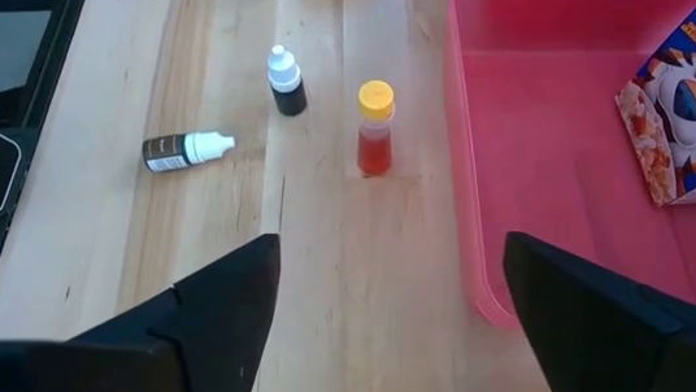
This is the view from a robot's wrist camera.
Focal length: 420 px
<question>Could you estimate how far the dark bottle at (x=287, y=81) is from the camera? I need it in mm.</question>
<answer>230 mm</answer>
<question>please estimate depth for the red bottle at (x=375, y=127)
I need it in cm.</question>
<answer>19.7 cm</answer>
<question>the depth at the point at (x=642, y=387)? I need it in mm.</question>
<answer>63 mm</answer>
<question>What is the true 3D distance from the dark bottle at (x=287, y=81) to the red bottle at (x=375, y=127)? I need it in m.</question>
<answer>0.064 m</answer>
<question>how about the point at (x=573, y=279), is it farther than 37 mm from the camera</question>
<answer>Yes</answer>
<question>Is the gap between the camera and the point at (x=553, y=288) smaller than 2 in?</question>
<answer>No</answer>
